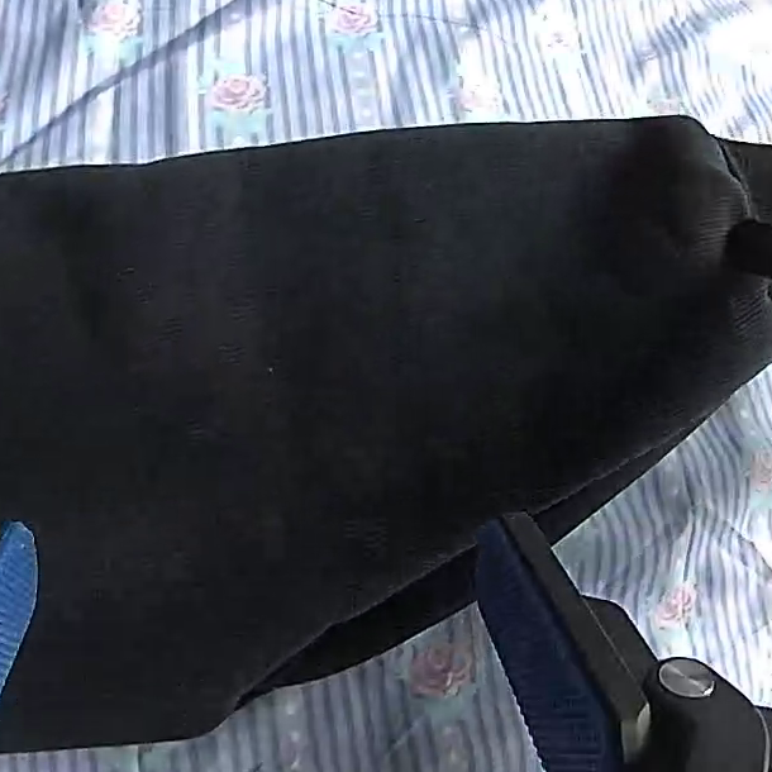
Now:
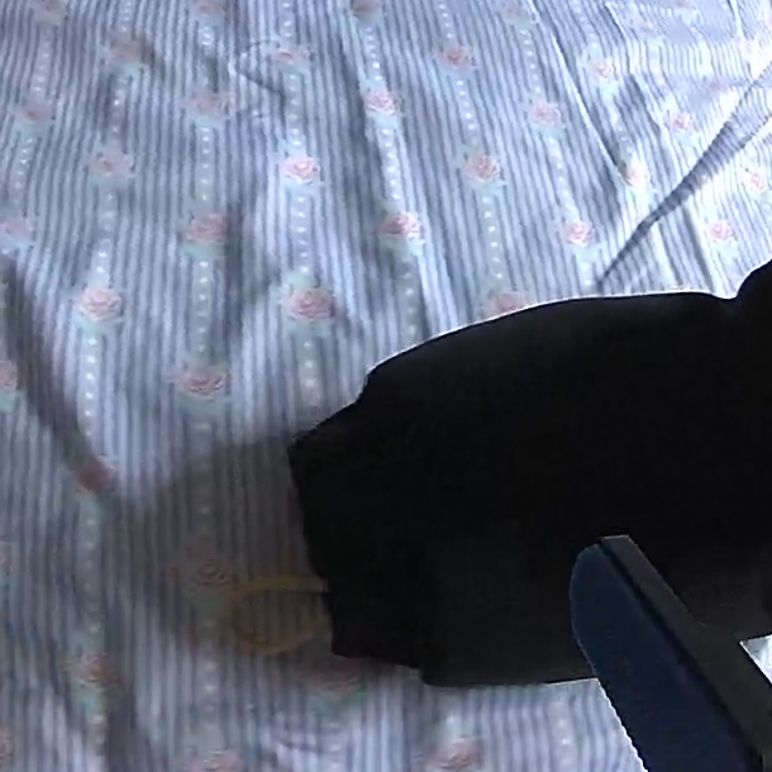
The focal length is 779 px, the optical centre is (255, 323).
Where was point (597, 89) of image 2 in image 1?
out of view
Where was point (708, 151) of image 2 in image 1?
out of view
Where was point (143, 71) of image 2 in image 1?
out of view
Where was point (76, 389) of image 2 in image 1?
out of view
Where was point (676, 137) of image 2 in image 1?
out of view
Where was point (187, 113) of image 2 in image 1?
out of view
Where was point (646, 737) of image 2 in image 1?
on the gripper
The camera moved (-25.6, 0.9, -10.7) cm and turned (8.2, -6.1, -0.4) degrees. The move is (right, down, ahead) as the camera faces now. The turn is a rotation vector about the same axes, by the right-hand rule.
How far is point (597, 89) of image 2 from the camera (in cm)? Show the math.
In image 1: out of view, so can't triangulate
Depth ≈ 45.5 cm
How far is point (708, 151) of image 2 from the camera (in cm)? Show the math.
In image 1: out of view, so can't triangulate
Depth ≈ 43.9 cm
